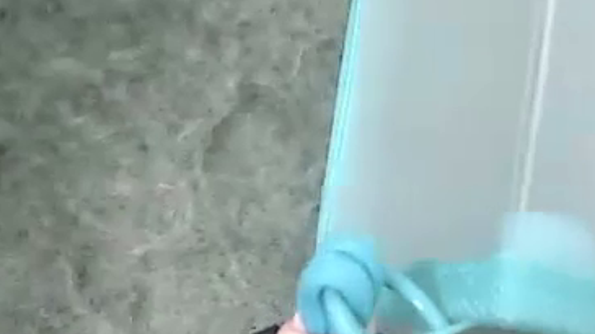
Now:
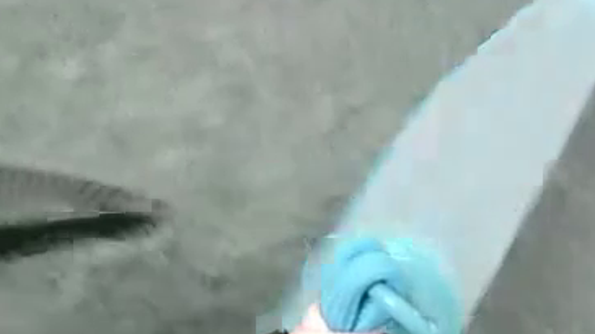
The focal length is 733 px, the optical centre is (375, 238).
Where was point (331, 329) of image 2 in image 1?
moved
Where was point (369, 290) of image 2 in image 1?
moved
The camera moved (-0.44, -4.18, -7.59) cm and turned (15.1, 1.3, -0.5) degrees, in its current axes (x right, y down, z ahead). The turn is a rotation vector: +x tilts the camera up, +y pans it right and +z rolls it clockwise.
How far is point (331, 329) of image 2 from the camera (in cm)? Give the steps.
Same point in image 1: it moved, so can't triangulate
Depth by eye: about 11.8 cm
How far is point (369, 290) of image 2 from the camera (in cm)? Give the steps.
Same point in image 1: it moved, so can't triangulate
Depth by eye: about 11.8 cm
